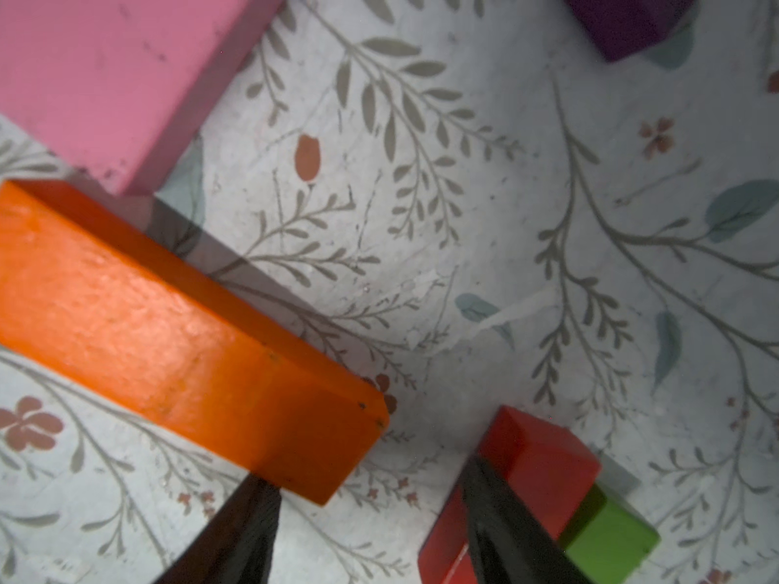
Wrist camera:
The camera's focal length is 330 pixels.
The gripper, to aim squarely at the orange bar near (x=63, y=284), must move in the image up.
The left-right offset of the pink block near (x=109, y=76) with respect to the end effector is 4.6 centimeters left.
The TCP must translate sideways to align with the purple block near (x=628, y=25), by 5.4 centimeters right.
Seen from the camera, the green cube near (x=608, y=539) lies at a depth of 10.3 centimeters.
The red block near (x=546, y=463) sits 4.8 centimeters from the gripper's fingertips.
In the eye-in-hand camera, the up/down gap between the gripper's aim and the green cube near (x=608, y=539) is 2.4 centimeters down.
In this image, the orange bar near (x=63, y=284) sits on the gripper's left.
In the left-right direction, the green cube near (x=608, y=539) is displaced from the claw by 7.2 centimeters right.
